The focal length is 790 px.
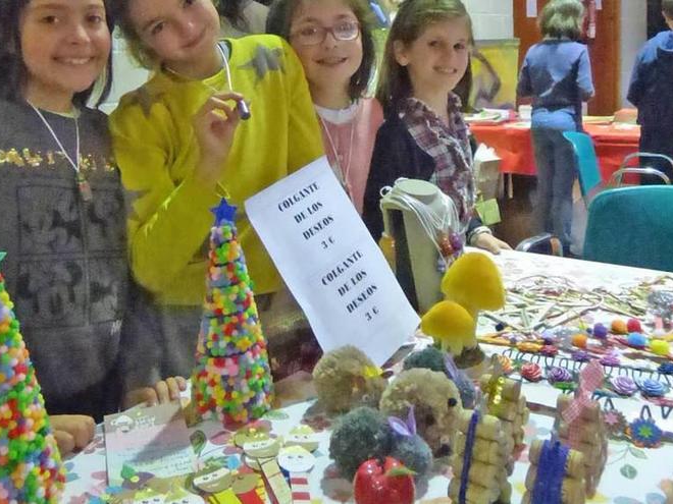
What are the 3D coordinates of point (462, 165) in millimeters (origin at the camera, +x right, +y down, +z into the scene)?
(206, -142, 1299)

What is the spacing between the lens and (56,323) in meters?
0.76

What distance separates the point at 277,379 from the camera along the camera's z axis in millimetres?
929

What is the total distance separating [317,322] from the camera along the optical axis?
0.90 meters

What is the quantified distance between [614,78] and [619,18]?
13.5 inches

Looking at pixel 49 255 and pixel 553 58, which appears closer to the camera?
pixel 49 255

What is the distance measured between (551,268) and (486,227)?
153 millimetres

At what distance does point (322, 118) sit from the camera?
3.54ft

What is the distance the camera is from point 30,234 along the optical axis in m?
0.72

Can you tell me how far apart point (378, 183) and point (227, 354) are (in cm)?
47

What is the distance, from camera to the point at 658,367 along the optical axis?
960 mm

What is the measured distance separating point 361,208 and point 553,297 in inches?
13.0

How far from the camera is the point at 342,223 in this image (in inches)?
37.7

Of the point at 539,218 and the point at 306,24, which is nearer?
the point at 306,24

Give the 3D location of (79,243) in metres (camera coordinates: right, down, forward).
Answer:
(-0.25, -0.01, 0.77)

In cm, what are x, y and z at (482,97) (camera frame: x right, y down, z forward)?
(57, -61, 310)

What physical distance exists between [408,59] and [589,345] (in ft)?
1.69

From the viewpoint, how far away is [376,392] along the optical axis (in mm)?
816

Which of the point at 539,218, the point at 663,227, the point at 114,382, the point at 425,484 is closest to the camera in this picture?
the point at 425,484

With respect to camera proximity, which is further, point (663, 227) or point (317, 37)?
point (663, 227)

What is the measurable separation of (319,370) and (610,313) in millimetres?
524

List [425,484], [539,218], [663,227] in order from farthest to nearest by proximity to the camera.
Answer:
1. [539,218]
2. [663,227]
3. [425,484]

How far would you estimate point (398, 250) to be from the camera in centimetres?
108
